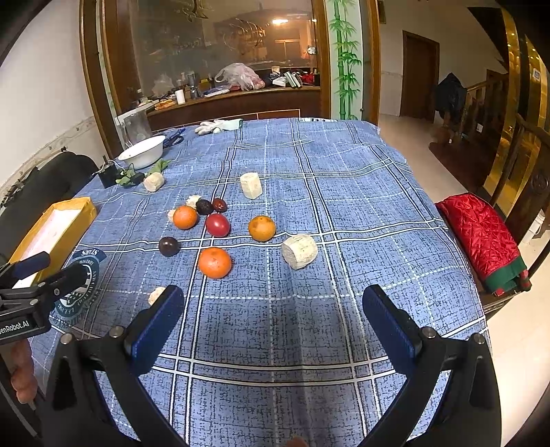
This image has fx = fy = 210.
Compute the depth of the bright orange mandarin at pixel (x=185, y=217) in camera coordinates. About 25.2 centimetres
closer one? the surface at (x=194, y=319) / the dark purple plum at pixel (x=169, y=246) The surface at (x=194, y=319)
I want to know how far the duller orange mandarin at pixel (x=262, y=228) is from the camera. About 22.3 centimetres
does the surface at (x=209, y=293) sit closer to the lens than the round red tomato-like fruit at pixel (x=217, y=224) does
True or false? True
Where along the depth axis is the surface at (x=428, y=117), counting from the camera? About 287.9 centimetres
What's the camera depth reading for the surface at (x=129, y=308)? About 17.7 centimetres
